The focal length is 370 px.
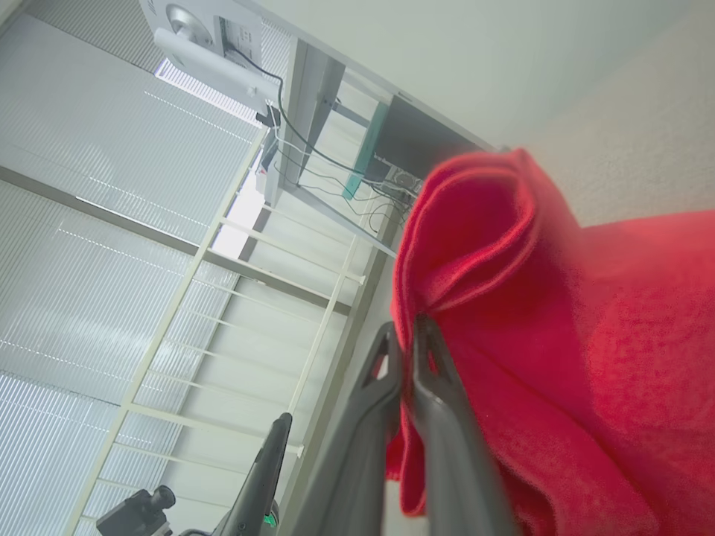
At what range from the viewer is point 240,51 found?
47.22 inches

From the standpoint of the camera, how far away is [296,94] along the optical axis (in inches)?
44.71

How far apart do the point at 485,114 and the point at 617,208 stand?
664 millimetres

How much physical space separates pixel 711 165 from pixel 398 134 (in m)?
1.402

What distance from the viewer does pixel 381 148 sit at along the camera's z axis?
1492 millimetres

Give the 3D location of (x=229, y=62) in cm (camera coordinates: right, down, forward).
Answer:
(-39.1, -63.4, 123.4)

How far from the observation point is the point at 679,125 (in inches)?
9.20

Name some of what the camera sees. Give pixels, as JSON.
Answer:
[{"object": "red garment", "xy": [634, 334]}]

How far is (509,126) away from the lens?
0.842m

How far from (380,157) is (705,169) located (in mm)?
1351

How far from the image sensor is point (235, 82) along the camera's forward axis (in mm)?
1269

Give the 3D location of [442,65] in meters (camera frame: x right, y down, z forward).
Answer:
(0.177, -0.420, 0.778)

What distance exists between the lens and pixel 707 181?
7.51 inches

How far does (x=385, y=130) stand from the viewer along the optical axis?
1499mm

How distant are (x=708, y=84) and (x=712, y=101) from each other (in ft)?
0.067
